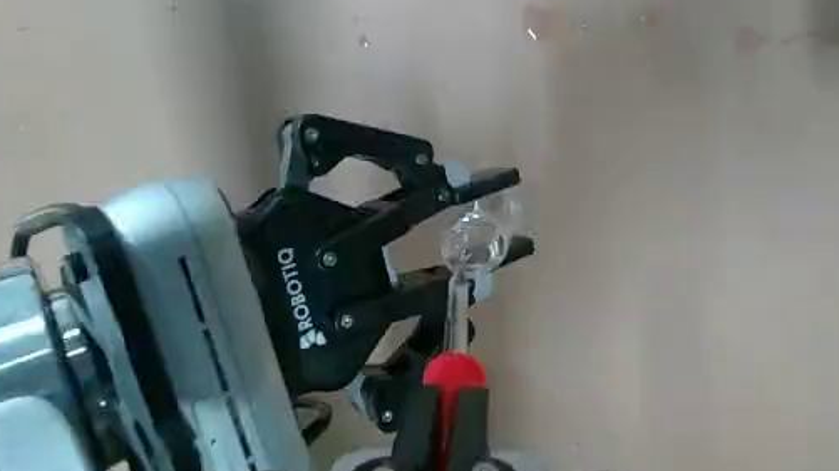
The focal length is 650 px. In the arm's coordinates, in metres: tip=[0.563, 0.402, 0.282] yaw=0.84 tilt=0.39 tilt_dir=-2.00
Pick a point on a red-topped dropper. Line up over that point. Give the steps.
Red-topped dropper: pixel (456, 374)
Where the gripper would land: (639, 178)
Offset right in the picture: about 0.001 m
Offset up in the picture: about 0.012 m (measured in the arm's xy plane; from this camera angle, the point appears below the landing spot)
Picture right, in the arm's axes = (cos(yaw), sin(yaw)) = (cos(0.84), sin(0.84)) = (0.667, 0.745)
Picture up, in the arm's axes = (-sin(yaw), cos(yaw)) = (-0.745, 0.667)
Move = offset right * picture right + offset up * picture up = 0.001 * (0.667, 0.745) + 0.012 * (-0.745, 0.667) = (-0.008, 0.009) m
New position = tip + move = (0.563, 0.402) + (-0.008, 0.009) = (0.555, 0.411) m
Length of the move = sqrt((-0.008)^2 + 0.009^2) = 0.012 m
Lined up before moving (within 0.02 m)? 0.012 < 0.02, so yes
